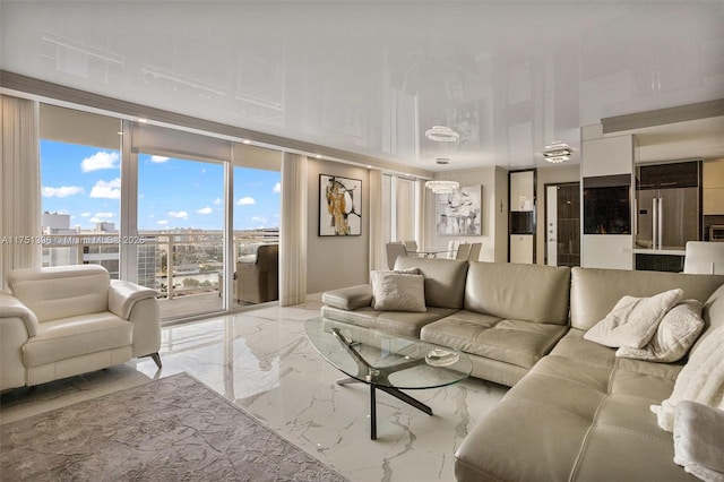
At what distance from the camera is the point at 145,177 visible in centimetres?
432

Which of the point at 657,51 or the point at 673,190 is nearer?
the point at 657,51

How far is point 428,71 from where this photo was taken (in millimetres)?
3121

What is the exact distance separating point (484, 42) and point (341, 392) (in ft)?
8.81

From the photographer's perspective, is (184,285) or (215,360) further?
(184,285)

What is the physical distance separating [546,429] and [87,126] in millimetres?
4762

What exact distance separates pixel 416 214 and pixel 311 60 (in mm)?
6016

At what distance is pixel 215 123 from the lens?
4484 mm

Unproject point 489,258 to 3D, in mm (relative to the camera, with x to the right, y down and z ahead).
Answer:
(2774, 382, 8102)

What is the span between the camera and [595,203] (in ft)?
15.0

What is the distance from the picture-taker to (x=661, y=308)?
7.28ft

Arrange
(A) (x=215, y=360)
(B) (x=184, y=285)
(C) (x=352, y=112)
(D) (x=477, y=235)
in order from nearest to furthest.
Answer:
(A) (x=215, y=360)
(C) (x=352, y=112)
(B) (x=184, y=285)
(D) (x=477, y=235)

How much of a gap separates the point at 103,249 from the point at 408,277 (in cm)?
330

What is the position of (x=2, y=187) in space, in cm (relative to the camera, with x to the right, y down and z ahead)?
(-311, -47, 322)

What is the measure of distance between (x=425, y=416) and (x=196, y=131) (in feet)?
13.2

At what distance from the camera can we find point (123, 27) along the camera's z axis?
241 centimetres

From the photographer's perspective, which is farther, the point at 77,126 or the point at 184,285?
the point at 184,285

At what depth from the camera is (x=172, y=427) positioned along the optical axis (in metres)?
2.21

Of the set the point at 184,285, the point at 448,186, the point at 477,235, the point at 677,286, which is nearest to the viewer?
the point at 677,286

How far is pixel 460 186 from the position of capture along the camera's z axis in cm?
838

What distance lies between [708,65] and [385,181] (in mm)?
5350

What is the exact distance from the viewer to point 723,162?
6469 mm

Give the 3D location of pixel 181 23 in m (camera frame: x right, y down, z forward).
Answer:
(-1.14, -1.38, 2.35)
